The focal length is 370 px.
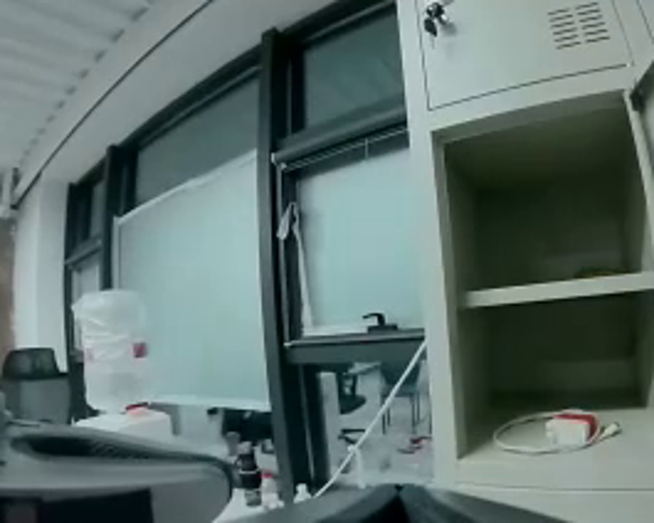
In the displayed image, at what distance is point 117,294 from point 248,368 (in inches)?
25.87

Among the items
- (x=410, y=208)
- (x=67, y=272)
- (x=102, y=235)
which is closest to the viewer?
(x=410, y=208)

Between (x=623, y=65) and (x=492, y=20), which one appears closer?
(x=623, y=65)

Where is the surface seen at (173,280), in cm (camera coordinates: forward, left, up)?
(214.3, 88.5, -9.5)

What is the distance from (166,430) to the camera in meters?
1.332

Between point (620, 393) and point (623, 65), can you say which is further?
point (620, 393)

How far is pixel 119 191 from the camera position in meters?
2.766

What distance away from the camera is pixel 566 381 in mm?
652

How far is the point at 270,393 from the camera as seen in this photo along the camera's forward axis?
1508 millimetres

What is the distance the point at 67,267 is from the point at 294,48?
272.8 centimetres

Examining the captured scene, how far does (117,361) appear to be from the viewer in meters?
1.313

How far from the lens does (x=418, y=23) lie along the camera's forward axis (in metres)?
0.498

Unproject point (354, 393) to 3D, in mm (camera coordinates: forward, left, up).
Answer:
(1529, -105, -563)

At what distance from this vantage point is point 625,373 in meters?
0.579

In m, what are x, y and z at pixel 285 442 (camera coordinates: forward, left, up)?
(1.441, 0.192, -0.738)

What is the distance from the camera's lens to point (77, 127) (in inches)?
101.13

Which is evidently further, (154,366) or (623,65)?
(154,366)

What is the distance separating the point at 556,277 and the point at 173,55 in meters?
2.246

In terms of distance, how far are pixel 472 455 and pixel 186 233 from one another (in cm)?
201.3

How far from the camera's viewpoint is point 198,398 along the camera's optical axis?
1.932 metres

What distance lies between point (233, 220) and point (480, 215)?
1339 millimetres

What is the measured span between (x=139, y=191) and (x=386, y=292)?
7.086 ft

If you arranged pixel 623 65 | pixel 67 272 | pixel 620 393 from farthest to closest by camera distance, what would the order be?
pixel 67 272
pixel 620 393
pixel 623 65
